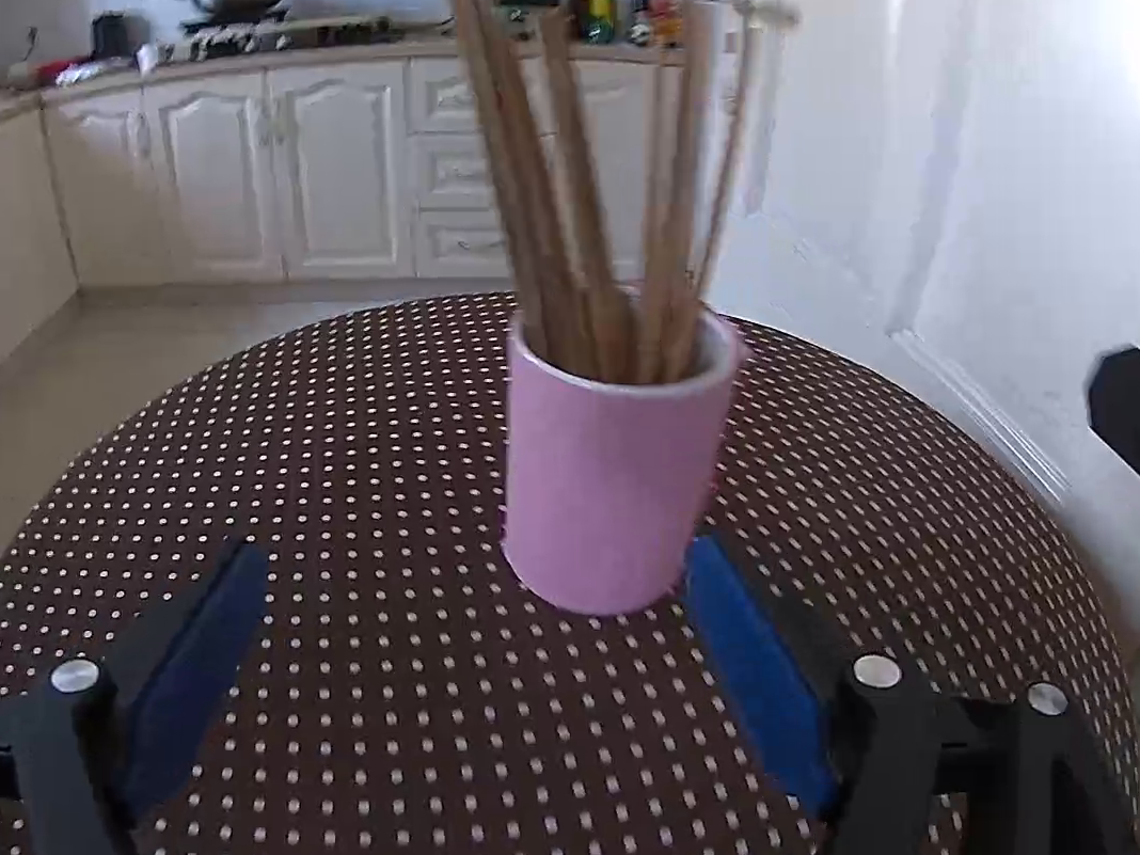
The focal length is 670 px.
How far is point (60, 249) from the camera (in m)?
1.822
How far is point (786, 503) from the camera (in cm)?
30.5
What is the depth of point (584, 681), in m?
0.227
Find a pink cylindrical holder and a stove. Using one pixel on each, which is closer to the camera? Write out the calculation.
Pink cylindrical holder: pixel (611, 466), depth ≈ 21.1 cm
Stove: pixel (314, 33), depth ≈ 170.7 cm
Depths: 21.1 < 170.7
Closer: pink cylindrical holder
